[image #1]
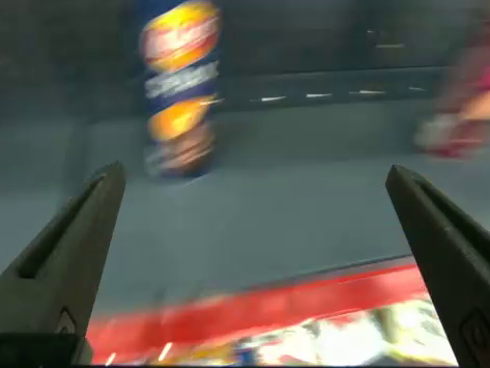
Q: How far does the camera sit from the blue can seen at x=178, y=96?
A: 12 in
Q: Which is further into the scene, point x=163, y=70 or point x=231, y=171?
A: Point x=231, y=171
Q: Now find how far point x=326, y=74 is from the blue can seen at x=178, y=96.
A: 12 in
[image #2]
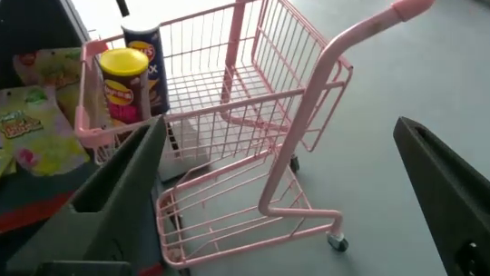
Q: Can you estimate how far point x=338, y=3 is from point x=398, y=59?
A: 35 in
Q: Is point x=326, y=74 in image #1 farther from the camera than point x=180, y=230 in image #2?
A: No
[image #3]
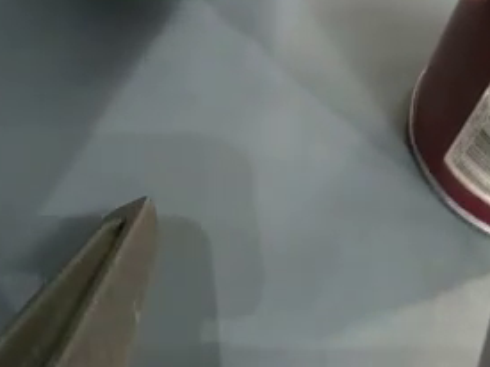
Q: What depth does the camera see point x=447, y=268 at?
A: 5 in
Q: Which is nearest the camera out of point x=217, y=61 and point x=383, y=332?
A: Point x=383, y=332
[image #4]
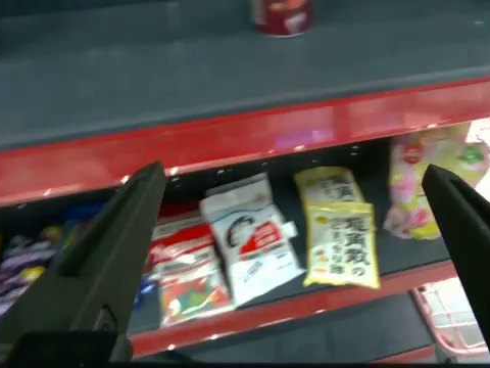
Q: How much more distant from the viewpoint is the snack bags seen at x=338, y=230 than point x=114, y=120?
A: 15 in
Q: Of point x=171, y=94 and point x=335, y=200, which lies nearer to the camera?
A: Point x=171, y=94
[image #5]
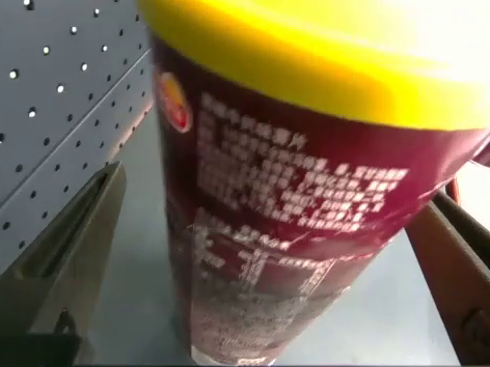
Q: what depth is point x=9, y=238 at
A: 8 in
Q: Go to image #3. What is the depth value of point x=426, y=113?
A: 5 in
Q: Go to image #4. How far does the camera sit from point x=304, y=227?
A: 27 in
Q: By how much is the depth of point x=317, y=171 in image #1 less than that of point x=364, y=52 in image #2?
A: 58 in
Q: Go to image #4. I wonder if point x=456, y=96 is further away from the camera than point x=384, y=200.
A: No
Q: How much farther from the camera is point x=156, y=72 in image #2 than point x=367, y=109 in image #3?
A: 17 in
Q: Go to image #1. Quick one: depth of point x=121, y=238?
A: 12 in
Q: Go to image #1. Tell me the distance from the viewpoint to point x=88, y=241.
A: 4 in
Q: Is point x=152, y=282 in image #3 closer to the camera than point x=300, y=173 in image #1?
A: Yes
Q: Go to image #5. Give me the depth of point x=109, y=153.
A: 11 in
